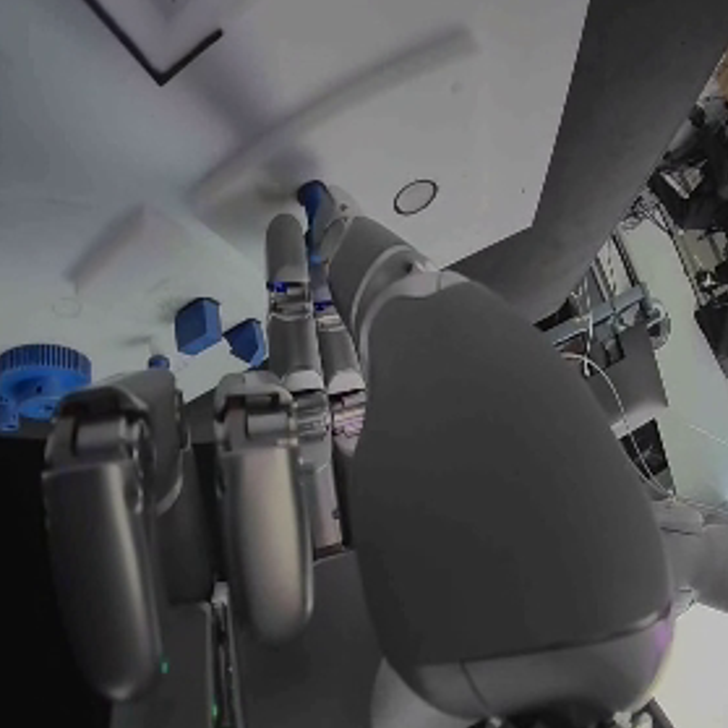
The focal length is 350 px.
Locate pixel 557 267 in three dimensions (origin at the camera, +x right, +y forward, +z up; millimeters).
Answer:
(220, 357, 88)

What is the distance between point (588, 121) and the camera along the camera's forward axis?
0.493 ft

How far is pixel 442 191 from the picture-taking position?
6.36 inches

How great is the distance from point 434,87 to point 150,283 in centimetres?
13.6

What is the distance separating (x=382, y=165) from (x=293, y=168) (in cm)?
3.6

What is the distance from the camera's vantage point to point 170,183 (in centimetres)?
10.9

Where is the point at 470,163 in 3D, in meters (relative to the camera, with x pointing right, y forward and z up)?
(0.050, 0.150, 0.076)

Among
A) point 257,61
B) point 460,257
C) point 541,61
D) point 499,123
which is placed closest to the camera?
point 257,61

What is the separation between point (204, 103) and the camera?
8.9cm

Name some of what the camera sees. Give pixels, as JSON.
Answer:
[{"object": "gear", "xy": [37, 390]}]

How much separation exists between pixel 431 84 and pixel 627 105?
0.138 m

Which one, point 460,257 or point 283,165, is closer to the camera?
point 283,165

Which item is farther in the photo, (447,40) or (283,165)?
(283,165)

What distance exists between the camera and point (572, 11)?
0.086 meters

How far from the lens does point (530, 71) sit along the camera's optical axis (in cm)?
10.9

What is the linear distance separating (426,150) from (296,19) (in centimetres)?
7.2

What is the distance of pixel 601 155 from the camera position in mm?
182

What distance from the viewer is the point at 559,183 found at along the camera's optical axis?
0.204 meters
